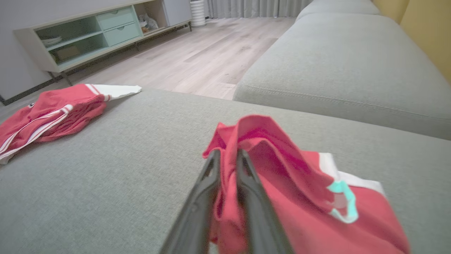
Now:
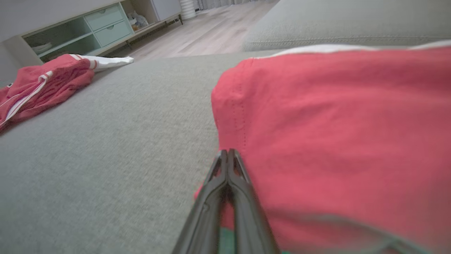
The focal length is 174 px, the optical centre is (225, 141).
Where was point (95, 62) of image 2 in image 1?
[108, 96]
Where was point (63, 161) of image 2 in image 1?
[84, 199]
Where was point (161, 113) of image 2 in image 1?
[160, 168]
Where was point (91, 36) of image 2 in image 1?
[101, 34]
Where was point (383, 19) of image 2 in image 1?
[357, 85]
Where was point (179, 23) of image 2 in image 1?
[188, 29]
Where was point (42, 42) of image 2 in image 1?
[52, 35]
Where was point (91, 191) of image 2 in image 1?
[107, 231]
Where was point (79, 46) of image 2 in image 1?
[88, 43]
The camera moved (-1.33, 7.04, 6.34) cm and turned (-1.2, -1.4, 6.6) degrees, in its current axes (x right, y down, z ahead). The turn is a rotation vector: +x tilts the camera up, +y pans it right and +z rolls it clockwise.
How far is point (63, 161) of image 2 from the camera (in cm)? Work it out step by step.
Same point in image 1: (84, 199)
Lens distortion: too large to triangulate
Depth ≈ 15.9 cm
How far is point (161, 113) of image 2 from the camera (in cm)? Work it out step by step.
Same point in image 1: (160, 168)
Lens distortion: small
Without the rotation = (160, 168) rotated by (1.2, 1.4, -6.6) degrees = (168, 171)
Parallax in y = 171 - 113 = 58 px
Pixels from centre = 171 - 141 = 30 px
Depth = (focal length * move down - pixels from centre * move ahead) / parallax = (174 * 7.04 - 30 * 6.34) / 58 = (1224.96 - 190.2) / 58 = 1034.76 / 58 = 17.8 cm
